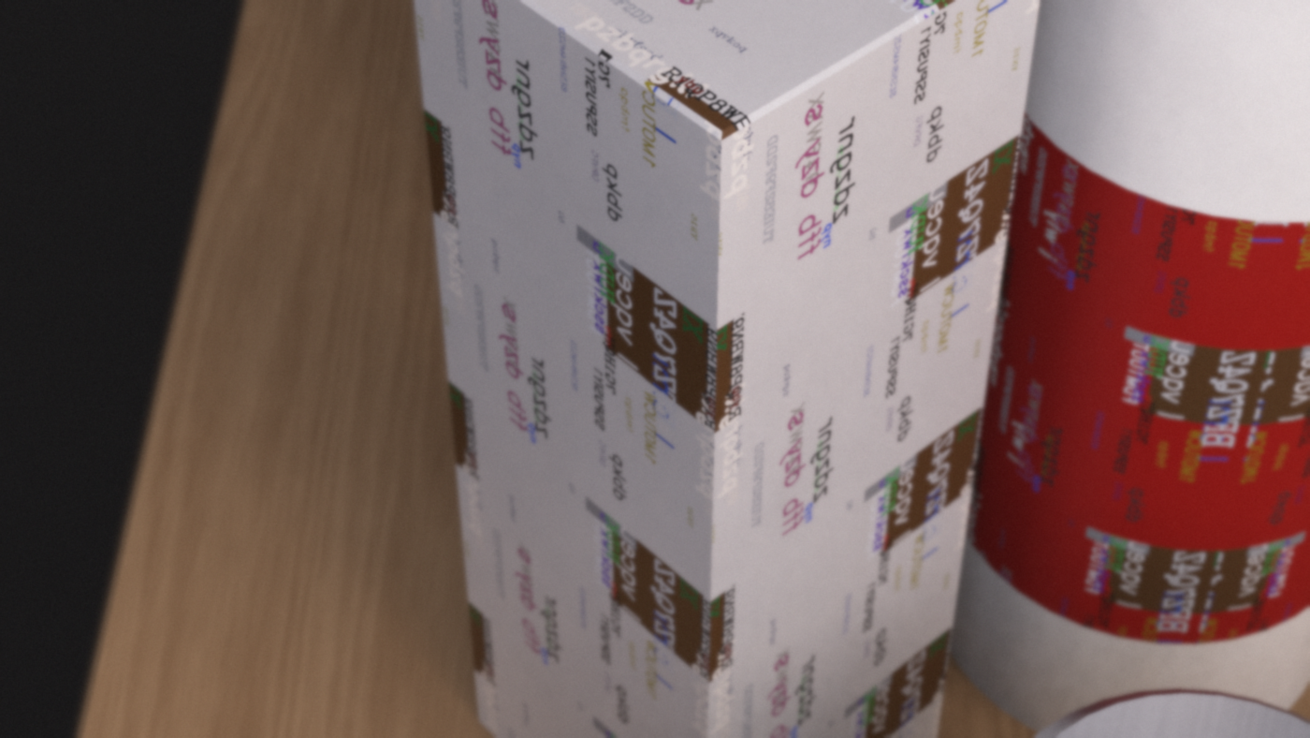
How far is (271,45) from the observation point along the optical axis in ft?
2.263

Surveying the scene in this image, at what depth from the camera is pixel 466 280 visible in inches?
16.47

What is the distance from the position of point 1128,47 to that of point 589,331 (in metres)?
0.100

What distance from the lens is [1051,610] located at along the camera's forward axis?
49.1 centimetres

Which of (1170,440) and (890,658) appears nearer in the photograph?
(1170,440)

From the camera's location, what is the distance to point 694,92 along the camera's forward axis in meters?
0.341

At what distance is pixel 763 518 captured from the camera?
0.404 m

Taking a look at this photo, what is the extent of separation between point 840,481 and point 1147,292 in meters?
0.064

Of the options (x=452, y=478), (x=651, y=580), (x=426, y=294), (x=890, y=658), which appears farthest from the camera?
(x=426, y=294)

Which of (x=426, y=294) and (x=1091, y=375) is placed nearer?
(x=1091, y=375)

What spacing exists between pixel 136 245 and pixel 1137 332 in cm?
119.5

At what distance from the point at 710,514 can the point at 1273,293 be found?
0.108 meters

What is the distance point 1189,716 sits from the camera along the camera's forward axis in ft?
1.269

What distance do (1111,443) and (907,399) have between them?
54 millimetres

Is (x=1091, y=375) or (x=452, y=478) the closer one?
(x=1091, y=375)

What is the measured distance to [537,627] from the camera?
0.470 meters

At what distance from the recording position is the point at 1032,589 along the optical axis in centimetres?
49.1

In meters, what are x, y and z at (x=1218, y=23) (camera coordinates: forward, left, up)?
(0.379, -0.090, 0.055)

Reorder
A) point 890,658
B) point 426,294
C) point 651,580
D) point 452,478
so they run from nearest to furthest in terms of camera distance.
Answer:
point 651,580
point 890,658
point 452,478
point 426,294

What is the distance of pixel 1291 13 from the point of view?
37.4cm

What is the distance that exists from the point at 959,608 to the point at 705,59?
0.686ft

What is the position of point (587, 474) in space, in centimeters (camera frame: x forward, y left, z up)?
(42.0, 1.2, -1.9)

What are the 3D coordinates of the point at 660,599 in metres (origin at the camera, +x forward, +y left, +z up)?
(0.422, -0.001, -0.041)
